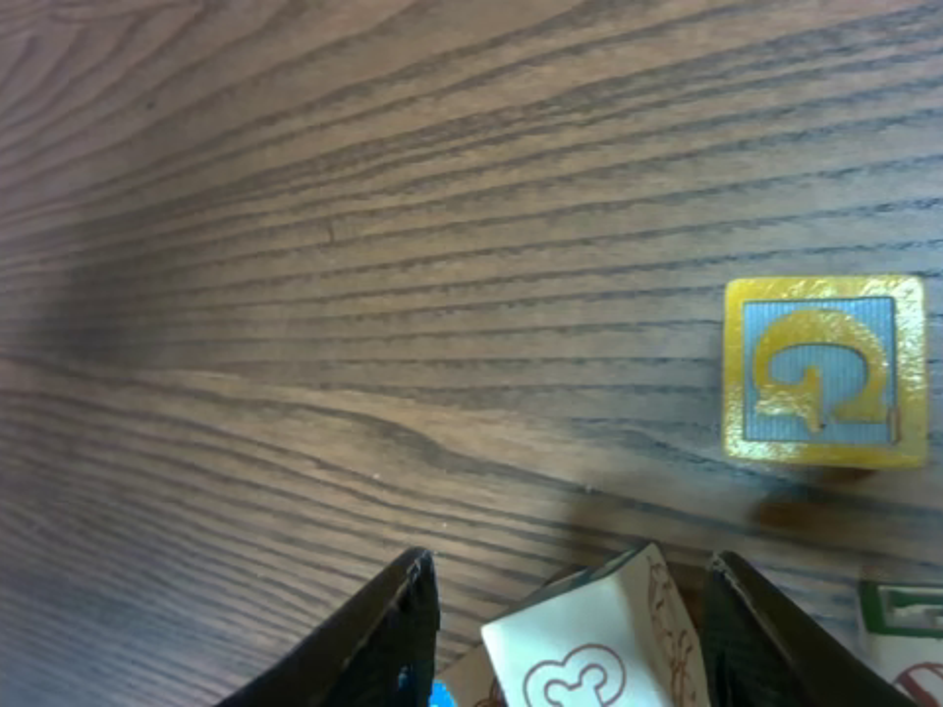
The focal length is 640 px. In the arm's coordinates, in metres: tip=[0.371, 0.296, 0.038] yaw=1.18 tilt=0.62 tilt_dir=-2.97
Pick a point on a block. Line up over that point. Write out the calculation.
Block: pixel (828, 385)
Spot straight below the gripper: (613, 549)
Offset right in the image ~ 0.038 m
Offset up in the image ~ 0.030 m
Image right, in the arm's axes = (cos(yaw), sin(yaw)) = (cos(1.18), sin(1.18)) = (0.381, 0.925)
Image up, in the arm's axes = (-sin(yaw), cos(yaw)) = (-0.925, 0.381)
Move = offset right * image right + offset up * image up = 0.038 * (0.381, 0.925) + 0.030 * (-0.925, 0.381) = (-0.013, 0.047) m
Goal = tip + move = (0.371, 0.296) + (-0.013, 0.047) = (0.358, 0.343) m
Length of the move = sqrt((-0.013)**2 + 0.047**2) = 0.049 m
Already lined up (within 0.02 m)? 0.049 >= 0.02, so no
